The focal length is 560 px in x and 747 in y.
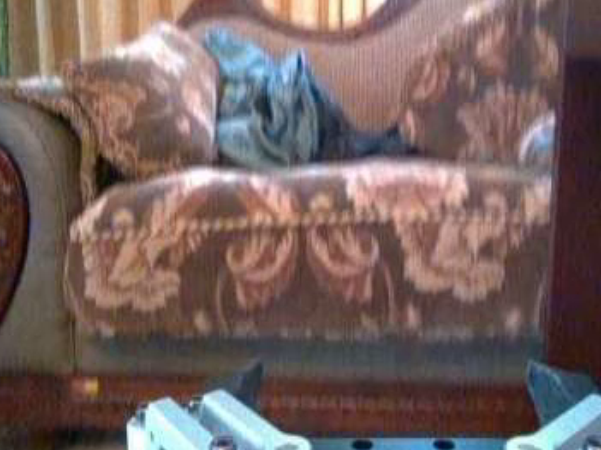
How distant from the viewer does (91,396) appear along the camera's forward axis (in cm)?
121.9

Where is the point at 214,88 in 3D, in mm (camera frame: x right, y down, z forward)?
(-239, -294, 1617)

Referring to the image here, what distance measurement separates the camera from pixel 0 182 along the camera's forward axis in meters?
1.171

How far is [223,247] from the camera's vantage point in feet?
3.498

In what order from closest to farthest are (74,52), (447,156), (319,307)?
(319,307), (447,156), (74,52)

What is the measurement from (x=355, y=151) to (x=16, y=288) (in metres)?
0.836

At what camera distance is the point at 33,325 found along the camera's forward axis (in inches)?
47.80

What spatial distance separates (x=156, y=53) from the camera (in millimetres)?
1377

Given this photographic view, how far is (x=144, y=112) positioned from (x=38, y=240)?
284 mm

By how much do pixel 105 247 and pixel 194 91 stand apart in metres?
0.427

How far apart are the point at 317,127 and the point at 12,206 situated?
77.1cm

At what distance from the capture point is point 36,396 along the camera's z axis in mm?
1229

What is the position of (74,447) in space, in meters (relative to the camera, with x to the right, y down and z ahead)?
(-0.503, 0.374, 1.329)

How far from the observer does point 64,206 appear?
3.896ft

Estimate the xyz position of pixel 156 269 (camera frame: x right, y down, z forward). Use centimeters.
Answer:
(-26.5, 6.1, 108.5)

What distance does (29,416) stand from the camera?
1235 millimetres

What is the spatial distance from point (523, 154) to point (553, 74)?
39.4 centimetres

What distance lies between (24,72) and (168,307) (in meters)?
2.032

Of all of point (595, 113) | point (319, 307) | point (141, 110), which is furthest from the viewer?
point (141, 110)

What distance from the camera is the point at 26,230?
1185 mm

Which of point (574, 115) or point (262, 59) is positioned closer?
point (574, 115)

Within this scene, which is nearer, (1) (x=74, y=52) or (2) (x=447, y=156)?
(2) (x=447, y=156)
